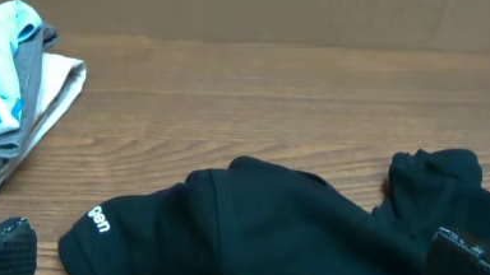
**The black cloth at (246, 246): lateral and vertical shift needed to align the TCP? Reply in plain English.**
Relative to where the gripper currently aims, the black cloth lies 0.3in right and 3.6in down.

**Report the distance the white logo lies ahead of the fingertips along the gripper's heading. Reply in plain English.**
Along the tool axis, the white logo sits beyond the tool tip by 5.7in.

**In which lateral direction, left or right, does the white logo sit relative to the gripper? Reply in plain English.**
In this image, the white logo sits on the gripper's left.

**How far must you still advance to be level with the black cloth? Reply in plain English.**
Along the gripper's pointing direction, the black cloth lies ahead of the fingertips by 3.4in.

